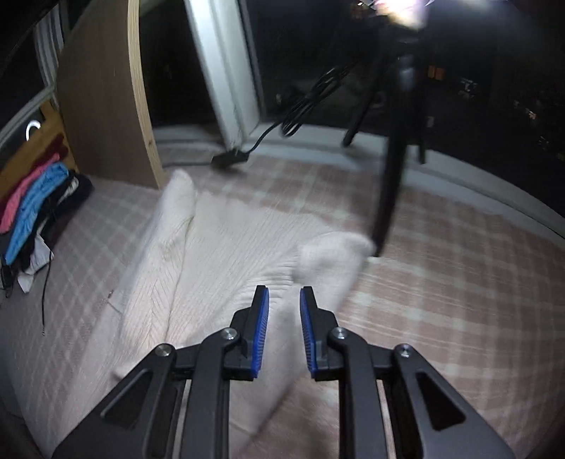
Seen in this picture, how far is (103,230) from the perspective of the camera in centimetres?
20.2

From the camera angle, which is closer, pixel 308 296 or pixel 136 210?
pixel 308 296

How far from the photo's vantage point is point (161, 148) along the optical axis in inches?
10.69

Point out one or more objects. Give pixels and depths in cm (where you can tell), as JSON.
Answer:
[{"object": "black tripod leg", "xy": [388, 197]}, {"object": "sweater", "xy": [226, 254], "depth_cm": 18.8}]

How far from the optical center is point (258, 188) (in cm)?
20.1

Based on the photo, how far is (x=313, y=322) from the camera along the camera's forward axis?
0.090 metres

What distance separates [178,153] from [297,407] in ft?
0.996

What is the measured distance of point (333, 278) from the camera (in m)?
0.149

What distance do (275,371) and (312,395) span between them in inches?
1.19

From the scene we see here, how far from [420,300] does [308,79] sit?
0.283 meters

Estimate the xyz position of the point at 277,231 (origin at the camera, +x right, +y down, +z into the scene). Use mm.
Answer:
(-4, -2, 187)

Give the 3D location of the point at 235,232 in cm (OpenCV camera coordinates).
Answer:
(-4.4, -0.1, 19.8)

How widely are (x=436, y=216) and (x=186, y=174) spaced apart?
255 mm

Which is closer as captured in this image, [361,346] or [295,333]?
[361,346]

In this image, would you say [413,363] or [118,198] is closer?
[413,363]

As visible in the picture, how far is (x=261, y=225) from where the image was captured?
0.637 ft

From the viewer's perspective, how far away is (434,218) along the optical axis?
0.161m

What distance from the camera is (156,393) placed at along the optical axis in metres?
0.043
